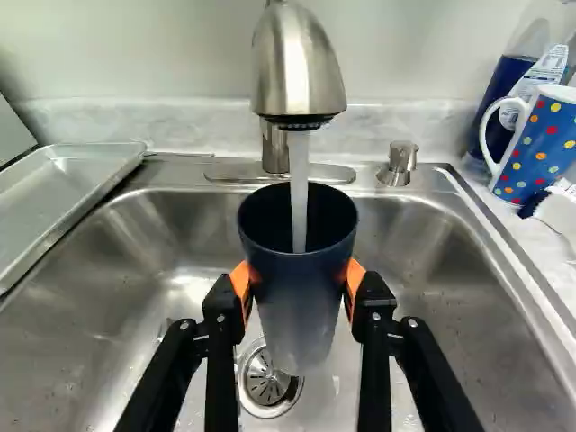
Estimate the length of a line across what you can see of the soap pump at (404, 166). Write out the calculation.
Real size ≈ 4.1 cm
Opposite edges: (389, 160), (414, 170)
Size in pixels = √((414 - 389)² + (170 - 160)²) = 27 px
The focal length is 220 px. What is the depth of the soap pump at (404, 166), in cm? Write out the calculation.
Depth = focal length × real size / size in pixels = 220 × 4.1 / 27 = 33.4 cm
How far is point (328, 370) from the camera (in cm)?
35.5
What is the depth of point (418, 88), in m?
0.366
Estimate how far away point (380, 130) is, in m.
0.389
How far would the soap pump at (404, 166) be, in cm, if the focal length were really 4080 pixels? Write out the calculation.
Depth = focal length × real size / size in pixels = 4080 × 4.1 / 27 = 619.6 cm
